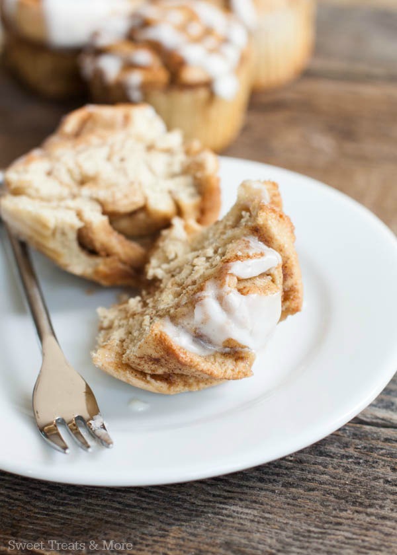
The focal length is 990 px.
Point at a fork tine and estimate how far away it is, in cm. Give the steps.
Location: (99, 431)
Edges: (83, 418), (112, 446)
Span in the image = √((112 - 83)² + (446 - 418)²) = 40 px
Real span ≈ 1.1 cm
Depth = focal length × real span / span in the image = 990 × 1.1 / 40 = 27.2 cm
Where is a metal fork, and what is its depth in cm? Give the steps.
Location: (57, 372)
Edges: (5, 222), (83, 448)
Span in the image = √((83 - 5)² + (448 - 222)²) = 239 px
Real span ≈ 7.0 cm
Depth = focal length × real span / span in the image = 990 × 7.0 / 239 = 29.0 cm
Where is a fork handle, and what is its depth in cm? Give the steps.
Location: (30, 287)
Edges: (5, 222), (47, 335)
Span in the image = √((47 - 5)² + (335 - 222)²) = 121 px
Real span ≈ 4.1 cm
Depth = focal length × real span / span in the image = 990 × 4.1 / 121 = 33.5 cm
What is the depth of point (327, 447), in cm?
29.7
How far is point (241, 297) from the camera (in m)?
0.286
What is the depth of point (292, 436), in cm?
27.7
